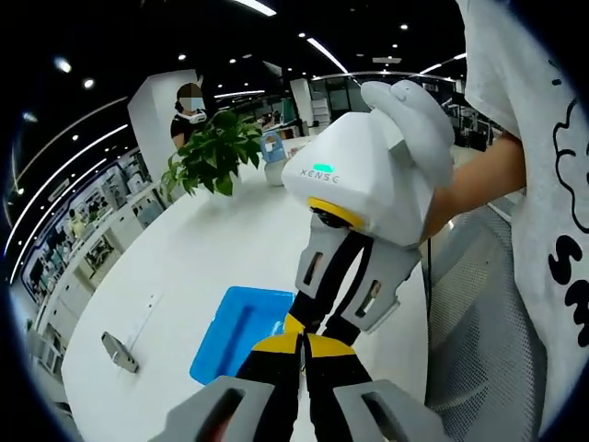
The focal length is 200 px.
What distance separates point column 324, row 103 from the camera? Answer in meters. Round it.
3.95 meters
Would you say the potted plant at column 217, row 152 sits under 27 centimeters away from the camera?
no
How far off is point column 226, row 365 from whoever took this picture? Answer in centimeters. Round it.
24 centimeters
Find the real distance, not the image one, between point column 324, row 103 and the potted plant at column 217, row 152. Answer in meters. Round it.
4.62 meters
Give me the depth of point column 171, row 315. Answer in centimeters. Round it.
34 centimeters
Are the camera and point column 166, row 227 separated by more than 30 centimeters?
yes
